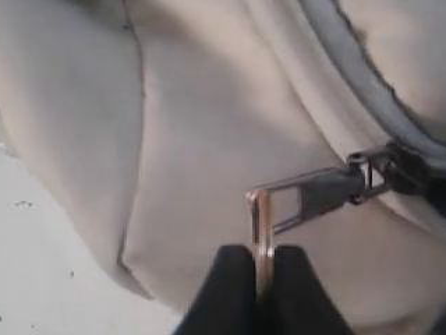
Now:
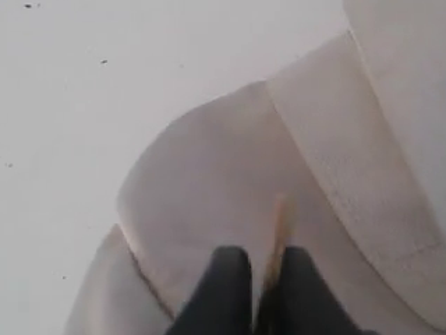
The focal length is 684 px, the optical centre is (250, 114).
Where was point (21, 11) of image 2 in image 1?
out of view
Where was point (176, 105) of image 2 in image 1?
out of view
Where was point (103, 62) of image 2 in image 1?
out of view
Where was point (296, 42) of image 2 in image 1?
out of view
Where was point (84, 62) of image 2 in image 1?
out of view
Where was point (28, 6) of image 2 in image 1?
out of view
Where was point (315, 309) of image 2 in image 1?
on the gripper
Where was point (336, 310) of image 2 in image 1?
on the gripper
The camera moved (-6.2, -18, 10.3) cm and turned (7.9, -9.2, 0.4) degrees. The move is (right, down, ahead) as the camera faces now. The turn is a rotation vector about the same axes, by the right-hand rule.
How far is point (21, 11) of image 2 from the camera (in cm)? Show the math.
Same point in image 1: out of view, so can't triangulate
Depth by eye ≈ 37.8 cm
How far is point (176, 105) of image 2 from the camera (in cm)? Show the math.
Same point in image 1: out of view, so can't triangulate
Depth by eye ≈ 33.8 cm
